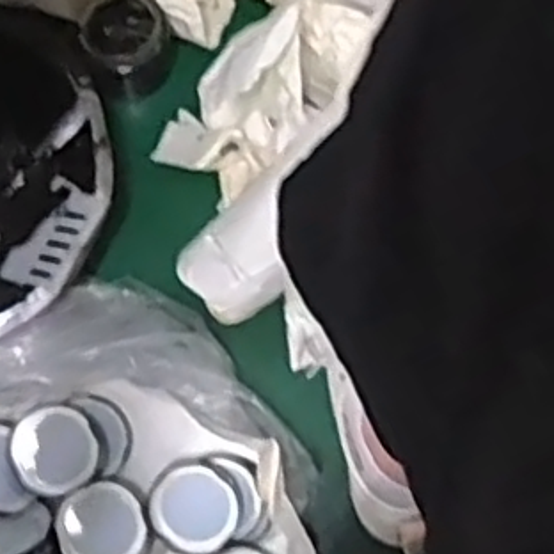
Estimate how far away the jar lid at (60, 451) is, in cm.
73.9
